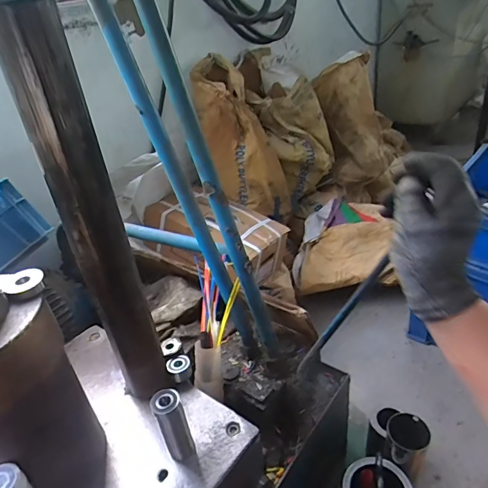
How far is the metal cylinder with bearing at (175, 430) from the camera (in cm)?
52.2
